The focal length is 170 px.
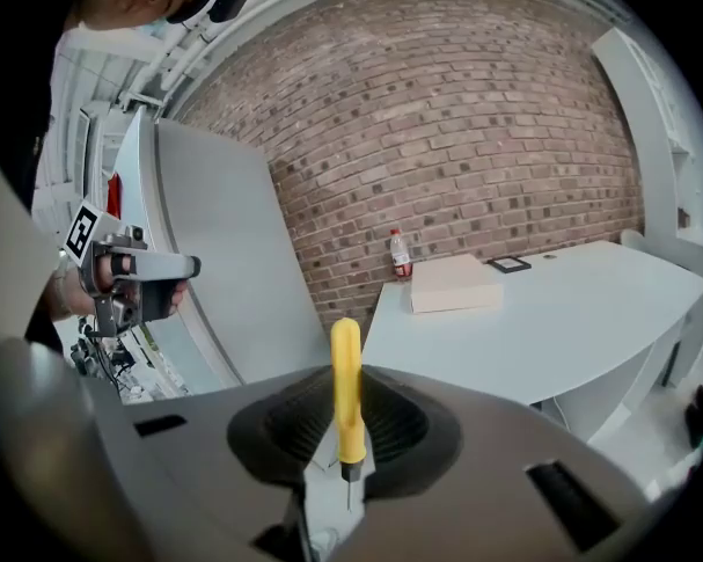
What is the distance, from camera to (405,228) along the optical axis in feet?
2.311

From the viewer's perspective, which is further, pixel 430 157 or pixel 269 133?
pixel 269 133

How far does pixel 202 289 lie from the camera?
360 millimetres

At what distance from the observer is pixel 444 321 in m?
0.404

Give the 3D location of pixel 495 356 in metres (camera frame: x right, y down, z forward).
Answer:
(0.264, 0.139, 0.254)

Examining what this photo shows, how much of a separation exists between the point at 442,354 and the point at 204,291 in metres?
0.570

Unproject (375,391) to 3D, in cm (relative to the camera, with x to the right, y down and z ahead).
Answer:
(1.4, 6.5, 9.4)

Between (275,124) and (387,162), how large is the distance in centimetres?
61.3

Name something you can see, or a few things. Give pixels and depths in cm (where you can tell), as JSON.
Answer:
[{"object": "brick wall", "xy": [466, 128]}, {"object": "handle", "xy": [346, 378], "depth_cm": 10.8}, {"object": "flat box", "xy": [453, 286], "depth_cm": 42.8}, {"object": "small bottle", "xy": [398, 254], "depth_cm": 67.8}]

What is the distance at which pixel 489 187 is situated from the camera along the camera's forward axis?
1.812 ft

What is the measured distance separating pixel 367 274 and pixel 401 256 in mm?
196

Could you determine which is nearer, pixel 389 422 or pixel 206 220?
pixel 389 422

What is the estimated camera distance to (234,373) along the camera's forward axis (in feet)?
1.279

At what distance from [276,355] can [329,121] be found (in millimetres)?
986

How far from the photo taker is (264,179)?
654mm

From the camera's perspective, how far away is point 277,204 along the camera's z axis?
723 millimetres

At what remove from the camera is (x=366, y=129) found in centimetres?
59.7

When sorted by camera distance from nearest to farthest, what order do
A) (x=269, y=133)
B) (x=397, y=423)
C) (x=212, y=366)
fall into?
(x=397, y=423)
(x=212, y=366)
(x=269, y=133)
